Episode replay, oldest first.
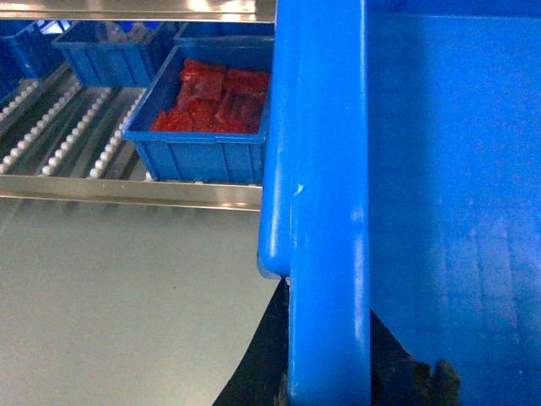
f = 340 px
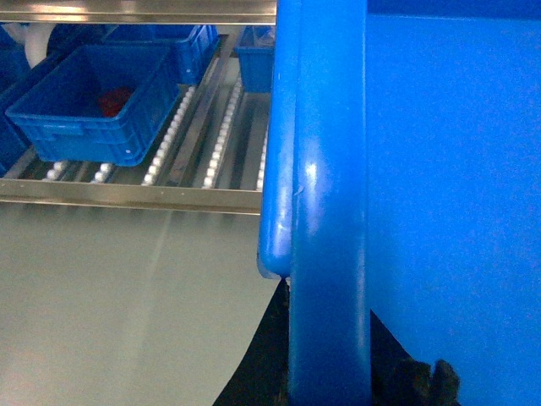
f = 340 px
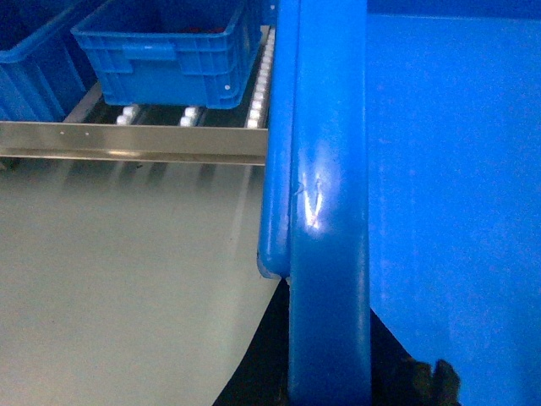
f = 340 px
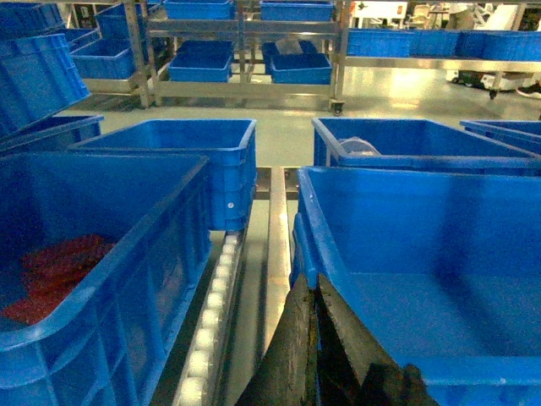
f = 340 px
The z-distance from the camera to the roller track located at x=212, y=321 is seventeen inches.
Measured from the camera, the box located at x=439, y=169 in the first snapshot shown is nine inches away.
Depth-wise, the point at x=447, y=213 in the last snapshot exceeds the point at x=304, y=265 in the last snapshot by seven inches.
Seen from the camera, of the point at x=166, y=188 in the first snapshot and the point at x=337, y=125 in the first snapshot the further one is the point at x=166, y=188 in the first snapshot.
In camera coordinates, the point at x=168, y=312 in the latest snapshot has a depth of fifteen inches.
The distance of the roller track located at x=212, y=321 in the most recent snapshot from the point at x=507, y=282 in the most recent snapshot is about seventeen inches.
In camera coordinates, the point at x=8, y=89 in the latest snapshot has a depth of twenty-seven inches.
